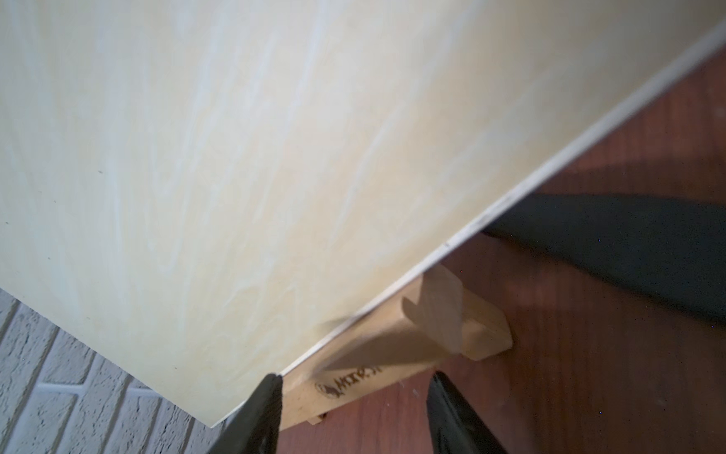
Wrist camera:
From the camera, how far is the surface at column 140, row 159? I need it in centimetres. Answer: The depth is 8.3 centimetres.
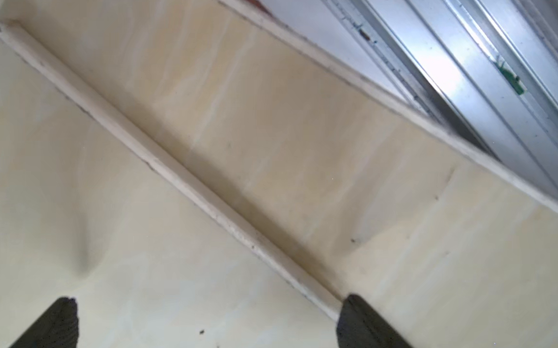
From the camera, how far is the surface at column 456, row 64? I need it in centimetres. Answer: The depth is 11.5 centimetres.
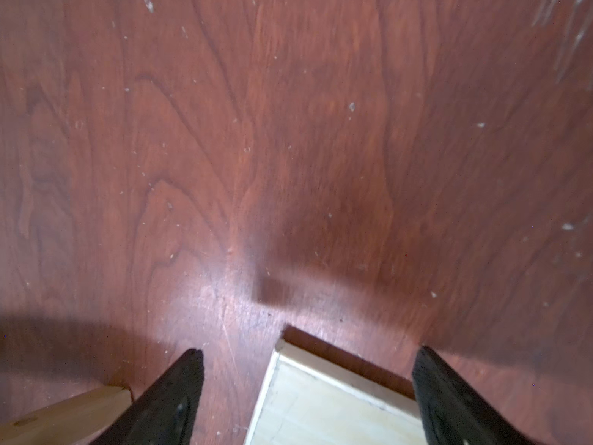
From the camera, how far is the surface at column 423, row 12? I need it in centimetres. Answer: The depth is 8.0 centimetres.
